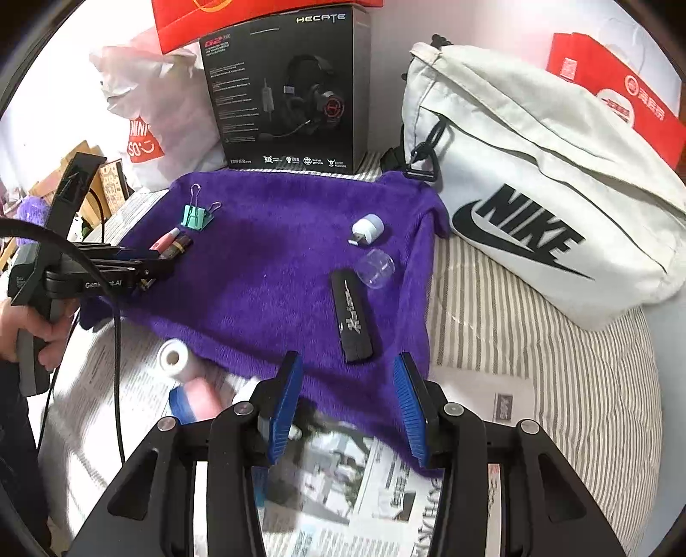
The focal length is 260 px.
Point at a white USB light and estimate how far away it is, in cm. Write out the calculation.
Position in the image: (368, 228)
Endpoints: (356, 222), (374, 241)
Size in the image = √((374 − 356)² + (241 − 222)²) = 26 px
True size ≈ 2.4 cm
Depth = focal length × true size / size in the image = 260 × 2.4 / 26 = 24.0 cm
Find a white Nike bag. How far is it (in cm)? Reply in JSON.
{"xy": [536, 193], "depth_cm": 15.6}
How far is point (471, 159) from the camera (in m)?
0.181
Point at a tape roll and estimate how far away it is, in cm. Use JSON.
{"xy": [174, 360], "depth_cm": 15.5}
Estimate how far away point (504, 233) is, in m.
0.197
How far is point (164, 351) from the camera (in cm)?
15.5
